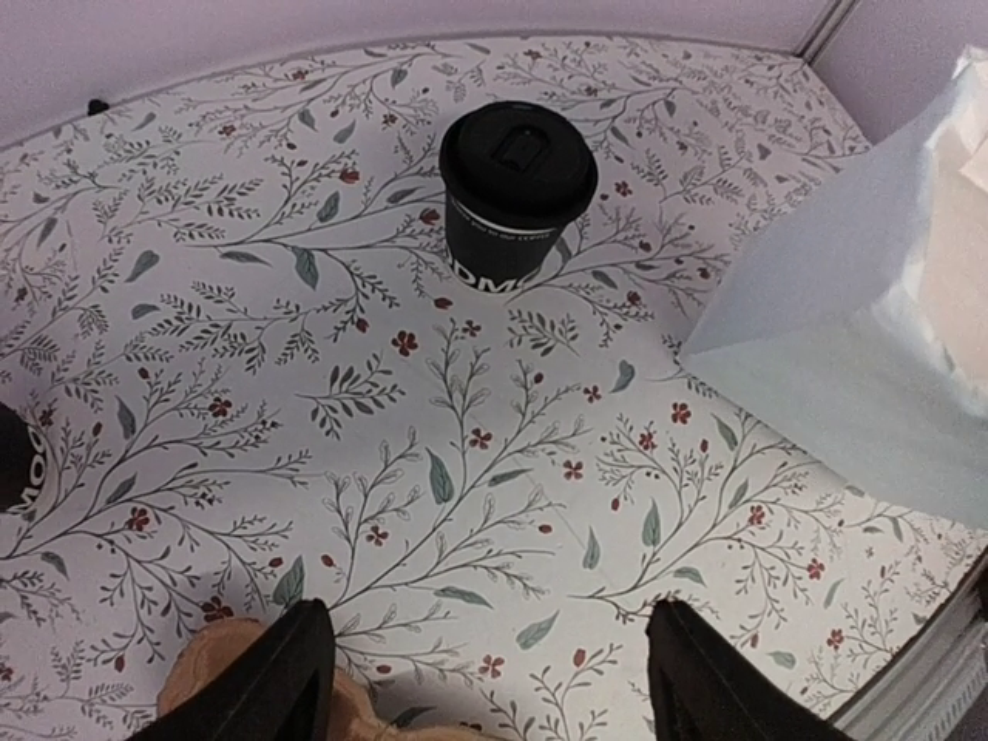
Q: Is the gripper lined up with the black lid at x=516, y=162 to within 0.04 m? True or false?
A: false
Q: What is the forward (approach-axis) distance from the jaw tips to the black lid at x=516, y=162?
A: 0.221 m
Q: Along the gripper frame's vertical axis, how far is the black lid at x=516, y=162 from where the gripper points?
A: 0.069 m up
